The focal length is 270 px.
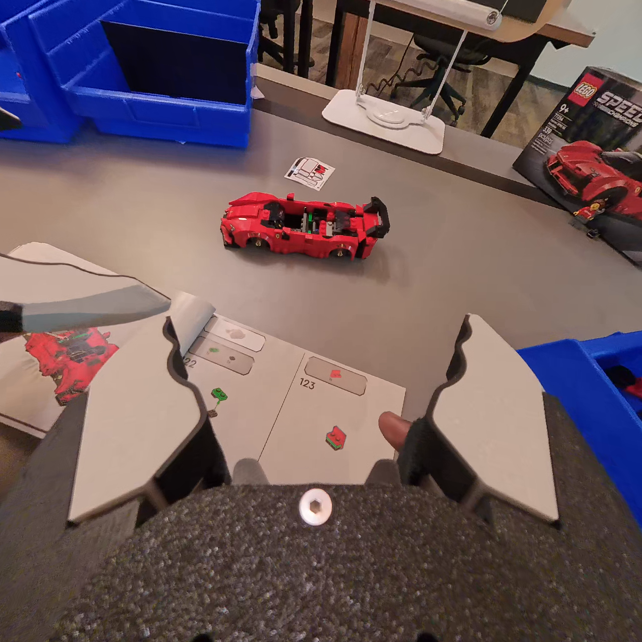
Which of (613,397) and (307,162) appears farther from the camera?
(307,162)

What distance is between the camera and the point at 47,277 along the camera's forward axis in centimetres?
10.6

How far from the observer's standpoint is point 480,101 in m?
2.683

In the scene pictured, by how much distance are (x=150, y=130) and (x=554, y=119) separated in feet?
1.957

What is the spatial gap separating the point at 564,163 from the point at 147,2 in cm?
70.8

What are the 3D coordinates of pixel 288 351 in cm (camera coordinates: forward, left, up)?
(23.7, 2.8, -2.7)

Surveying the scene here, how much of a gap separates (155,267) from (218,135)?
0.218 meters

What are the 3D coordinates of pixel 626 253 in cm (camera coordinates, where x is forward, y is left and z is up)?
(38.9, -44.1, 9.8)

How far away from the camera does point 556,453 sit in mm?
64

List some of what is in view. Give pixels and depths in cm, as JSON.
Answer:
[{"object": "small sticker sheet", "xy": [310, 172], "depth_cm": 38.5}, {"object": "grey tabletop", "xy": [434, 278], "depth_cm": 31.4}, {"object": "open paper instruction booklet", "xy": [333, 410], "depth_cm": 21.6}]

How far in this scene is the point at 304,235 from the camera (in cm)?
27.8

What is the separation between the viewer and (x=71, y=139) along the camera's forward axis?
1.129 feet

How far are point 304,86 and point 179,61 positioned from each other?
9.86 inches

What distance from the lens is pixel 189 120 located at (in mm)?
331

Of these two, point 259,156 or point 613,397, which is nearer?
point 613,397

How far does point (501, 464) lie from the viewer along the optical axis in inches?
2.40

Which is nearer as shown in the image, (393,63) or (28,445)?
(28,445)

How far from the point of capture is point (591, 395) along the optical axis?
14.6 centimetres
